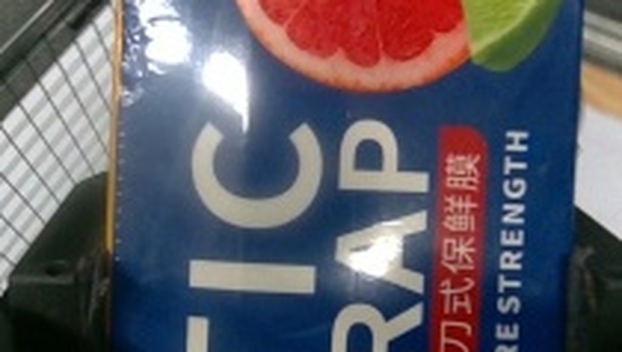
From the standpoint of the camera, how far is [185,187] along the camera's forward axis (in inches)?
2.57

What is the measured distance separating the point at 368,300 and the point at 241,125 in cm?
2.2

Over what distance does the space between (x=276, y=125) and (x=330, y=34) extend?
1.1 centimetres

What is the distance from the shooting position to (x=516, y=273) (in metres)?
0.07

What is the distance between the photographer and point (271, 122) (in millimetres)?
65

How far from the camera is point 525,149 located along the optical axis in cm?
6.7

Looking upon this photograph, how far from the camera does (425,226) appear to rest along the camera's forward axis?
6.5 centimetres

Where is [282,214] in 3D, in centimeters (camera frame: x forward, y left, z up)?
(6.5, 0.3, -0.4)

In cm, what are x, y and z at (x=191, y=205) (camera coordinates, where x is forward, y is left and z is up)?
(6.5, 1.2, -0.3)

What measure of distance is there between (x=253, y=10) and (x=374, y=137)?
0.058ft

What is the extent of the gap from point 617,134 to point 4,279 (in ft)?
1.25

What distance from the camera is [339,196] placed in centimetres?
6.5

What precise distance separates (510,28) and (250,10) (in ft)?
0.09

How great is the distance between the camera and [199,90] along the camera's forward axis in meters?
0.07

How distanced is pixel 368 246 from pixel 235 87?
21mm

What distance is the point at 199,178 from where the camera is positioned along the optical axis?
2.57 inches

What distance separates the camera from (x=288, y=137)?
65 mm

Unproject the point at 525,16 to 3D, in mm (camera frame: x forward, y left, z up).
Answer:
(66, -21, 16)
